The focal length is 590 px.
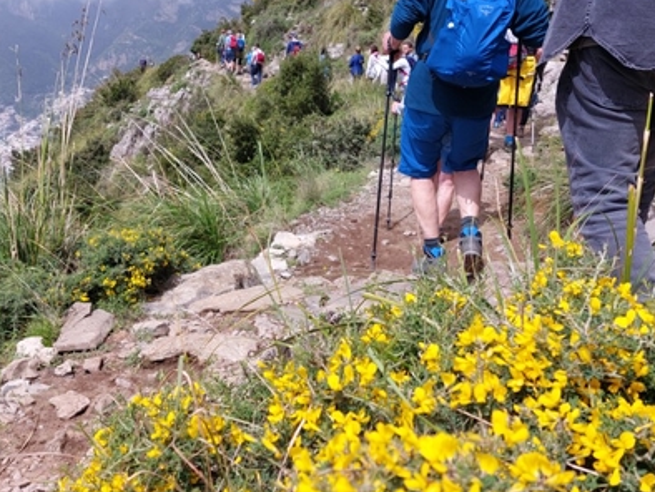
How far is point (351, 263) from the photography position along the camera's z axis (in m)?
4.21

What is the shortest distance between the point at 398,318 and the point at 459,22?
63.8 inches

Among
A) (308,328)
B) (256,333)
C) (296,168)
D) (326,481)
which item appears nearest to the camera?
(326,481)

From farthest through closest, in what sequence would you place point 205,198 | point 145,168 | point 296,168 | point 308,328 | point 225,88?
point 225,88 → point 296,168 → point 145,168 → point 205,198 → point 308,328

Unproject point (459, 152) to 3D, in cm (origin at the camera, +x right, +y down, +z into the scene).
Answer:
(65, -47, 296)

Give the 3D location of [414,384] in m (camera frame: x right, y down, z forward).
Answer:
(0.18, 0.29, 1.26)

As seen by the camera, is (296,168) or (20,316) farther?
(296,168)

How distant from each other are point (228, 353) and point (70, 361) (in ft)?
3.11

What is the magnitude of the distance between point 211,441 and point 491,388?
24.4 inches

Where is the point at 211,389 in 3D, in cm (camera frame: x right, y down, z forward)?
(-32, 40, 163)

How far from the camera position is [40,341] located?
3.04 meters

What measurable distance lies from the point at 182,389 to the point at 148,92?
1942cm

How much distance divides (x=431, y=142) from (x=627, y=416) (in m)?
2.04

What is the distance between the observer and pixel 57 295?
340 centimetres

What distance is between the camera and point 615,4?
5.65ft

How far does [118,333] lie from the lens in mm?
3154

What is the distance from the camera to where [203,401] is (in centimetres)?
144

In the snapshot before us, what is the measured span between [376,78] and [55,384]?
845 centimetres

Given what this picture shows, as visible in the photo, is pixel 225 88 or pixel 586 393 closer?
pixel 586 393

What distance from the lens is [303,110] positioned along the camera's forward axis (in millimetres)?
8940

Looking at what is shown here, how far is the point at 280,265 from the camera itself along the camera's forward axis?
4.03 meters

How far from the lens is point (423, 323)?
146cm

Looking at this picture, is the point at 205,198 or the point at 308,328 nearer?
the point at 308,328
